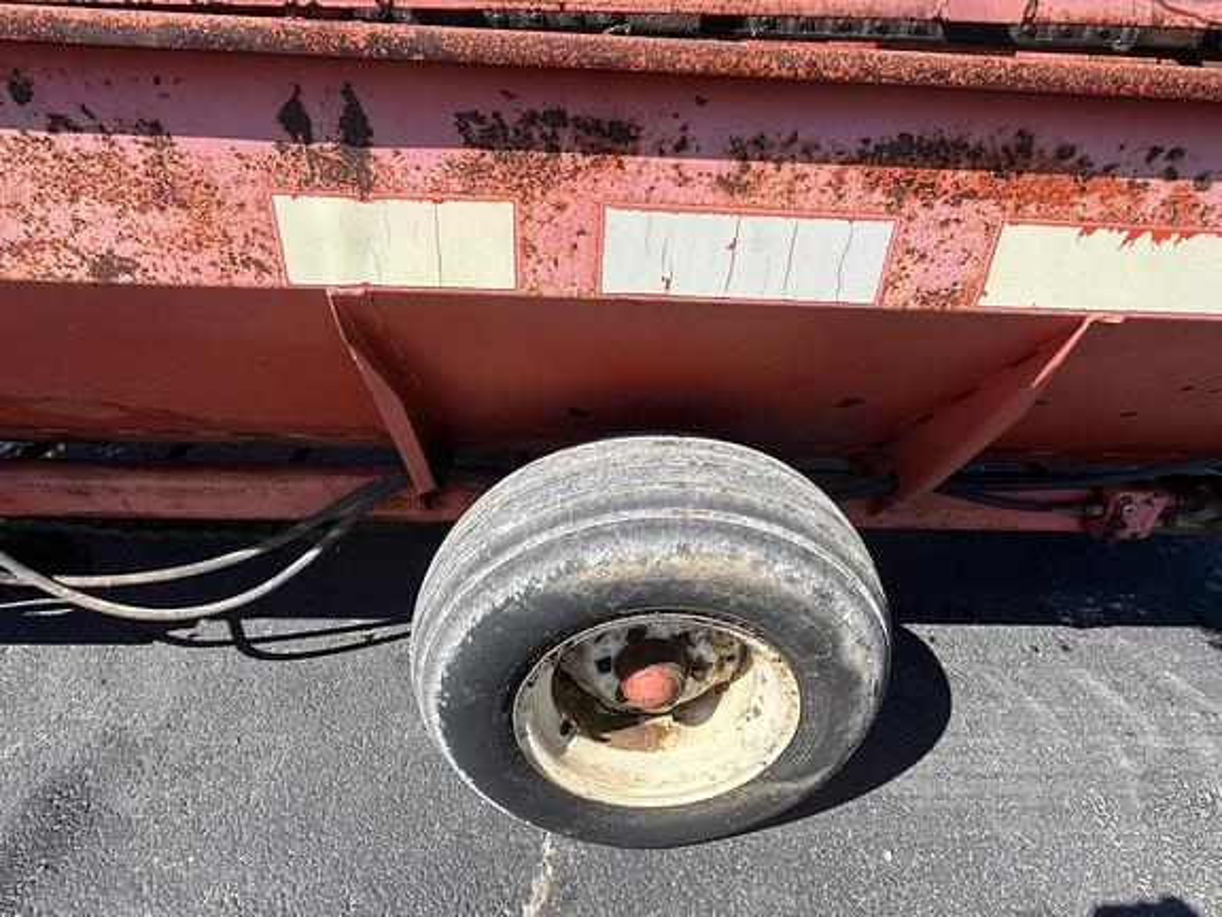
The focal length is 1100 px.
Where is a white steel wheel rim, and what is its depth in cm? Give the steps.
Location: (662, 737)
Endpoints: (518, 739), (800, 712)
Apparent size = sqrt((800 - 518)**2 + (739 - 712)**2) = 283 px
Physical size ~ 46.4 cm
Depth = focal length * physical size / apparent size = 1100 * 46.4 / 283 = 180.4 cm
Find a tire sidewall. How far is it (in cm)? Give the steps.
Location: (654, 584)
Endpoints: (421, 682), (883, 639)
Apparent size = sqrt((883 - 421)**2 + (682 - 639)**2) = 464 px
Physical size ~ 64.5 cm
Depth = focal length * physical size / apparent size = 1100 * 64.5 / 464 = 152.9 cm
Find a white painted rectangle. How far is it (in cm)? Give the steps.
Location: (743, 255)
Endpoints: (603, 251), (885, 262)
Apparent size = sqrt((885 - 603)**2 + (262 - 251)**2) = 282 px
Physical size ~ 35.0 cm
Depth = focal length * physical size / apparent size = 1100 * 35.0 / 282 = 136.5 cm
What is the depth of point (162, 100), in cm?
124.3
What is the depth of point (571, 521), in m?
1.48
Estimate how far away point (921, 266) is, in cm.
138.2
